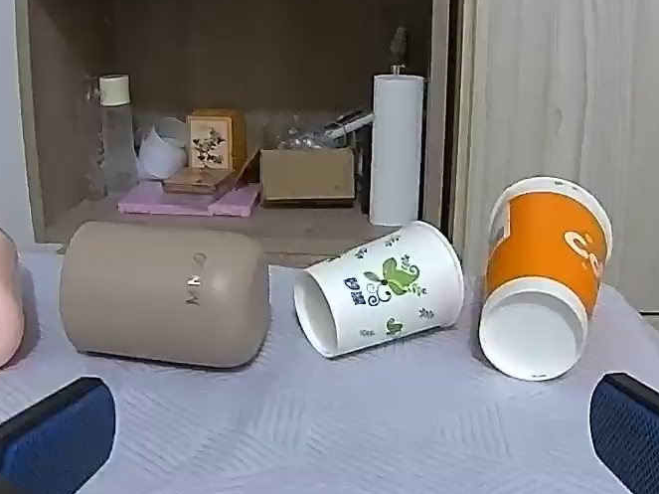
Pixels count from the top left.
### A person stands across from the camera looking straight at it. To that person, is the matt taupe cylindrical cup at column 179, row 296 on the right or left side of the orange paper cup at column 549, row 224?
Right.

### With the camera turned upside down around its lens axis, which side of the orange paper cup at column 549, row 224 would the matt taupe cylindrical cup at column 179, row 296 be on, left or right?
Right.

